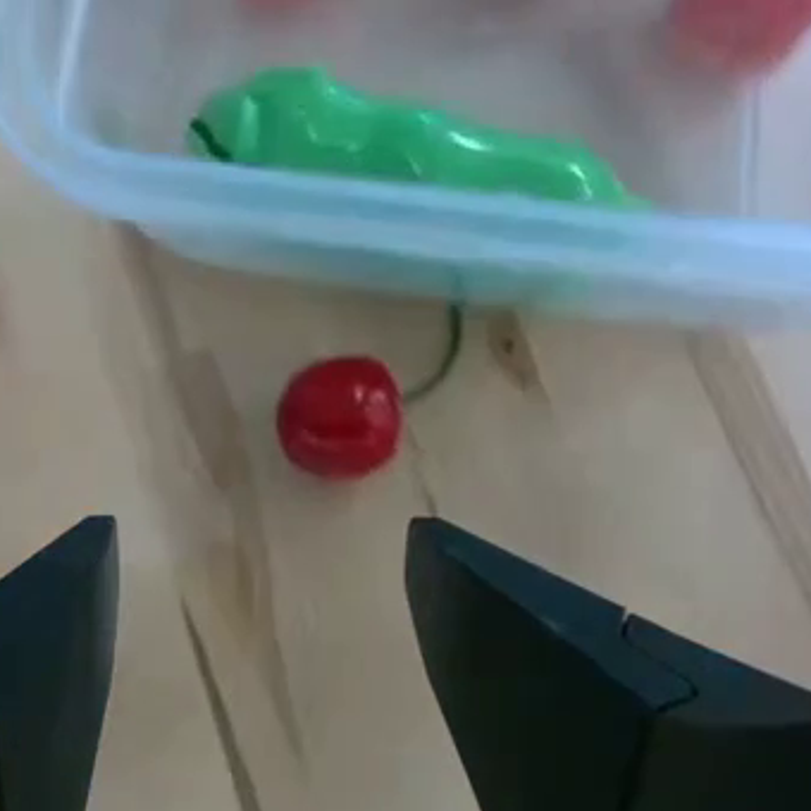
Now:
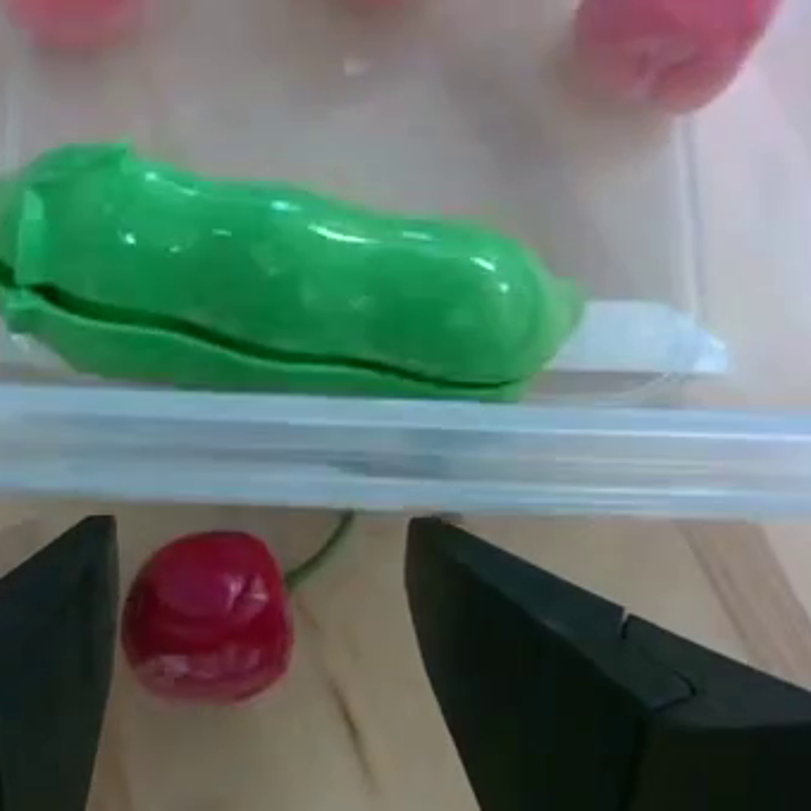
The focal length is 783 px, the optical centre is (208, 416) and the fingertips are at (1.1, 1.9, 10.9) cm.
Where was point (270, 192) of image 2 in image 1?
[420, 108]
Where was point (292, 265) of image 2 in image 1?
[432, 161]
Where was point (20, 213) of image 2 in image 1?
[239, 112]
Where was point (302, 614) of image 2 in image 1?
[407, 432]
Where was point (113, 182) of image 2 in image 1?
[306, 93]
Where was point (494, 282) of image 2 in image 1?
[581, 186]
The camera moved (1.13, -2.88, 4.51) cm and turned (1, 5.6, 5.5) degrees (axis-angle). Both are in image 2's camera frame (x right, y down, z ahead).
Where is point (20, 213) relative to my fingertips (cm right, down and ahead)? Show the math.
Same point in image 1: (239, 112)
Lens distortion: small
Without the rotation = (239, 112) rotated by (-1, -5.6, -5.5) degrees = (134, 129)
Disparity in x = 134 - 20 = 114 px
Pixels from centre = 134 - 208 = -74 px
Depth = (focal length × move right - pixels from centre × move ahead) / disparity = (783 × 1.13 - (-74) × 4.51) / 114 = (884.79 - (-333.74)) / 114 = 1218.53 / 114 = 10.7 cm
Right of the camera = (x - centre x) × depth / focal length = (20 - 208) × 10.7 / 783 = -2.6 cm
Down from the camera = (y - centre y) × depth / focal length = (213 - 416) × 10.7 / 783 = -2.8 cm
From the fingertips = (right, down, depth) - fingertips = (-2.6, -2.8, 10.7) - (1.1, 1.9, 10.9) = (-3.7, -4.7, -0.2) cm
Between the fingers? no
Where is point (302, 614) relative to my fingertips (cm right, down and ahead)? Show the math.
Same point in image 1: (407, 432)
Lens distortion: small
Without the rotation = (407, 432) rotated by (-1, -5.6, -5.5) degrees = (329, 430)
Disparity in y = 430 - 614 = -184 px
Pixels from centre = 430 - 416 = 14 px
Depth = (focal length × move down - pixels from centre × move ahead) / disparity = (783 × (-2.88) - 14 × 4.51) / (-184) = (-2255.04 - 63.14) / (-184) = -2318.18 / (-184) = 12.6 cm
Right of the camera = (x - centre x) × depth / focal length = (302 - 208) × 12.6 / 783 = 1.5 cm
Down from the camera = (y - centre y) × depth / focal length = (614 - 416) × 12.6 / 783 = 3.2 cm
From the fingertips = (right, down, depth) - fingertips = (1.5, 3.2, 12.6) - (1.1, 1.9, 10.9) = (0.4, 1.3, 1.7) cm
Between the fingers? no
